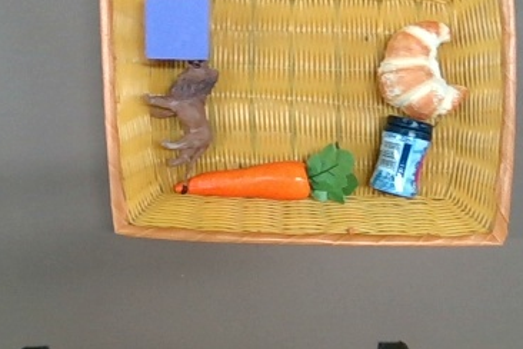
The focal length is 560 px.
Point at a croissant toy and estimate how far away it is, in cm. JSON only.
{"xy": [413, 85], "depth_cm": 54.3}
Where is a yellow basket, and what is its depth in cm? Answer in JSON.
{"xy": [305, 16], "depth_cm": 58.3}
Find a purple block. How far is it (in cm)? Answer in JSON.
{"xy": [179, 19], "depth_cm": 52.0}
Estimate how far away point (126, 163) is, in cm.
55.2
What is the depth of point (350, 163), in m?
0.571
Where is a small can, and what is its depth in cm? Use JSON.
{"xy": [407, 138], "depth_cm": 55.2}
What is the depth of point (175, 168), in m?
0.599
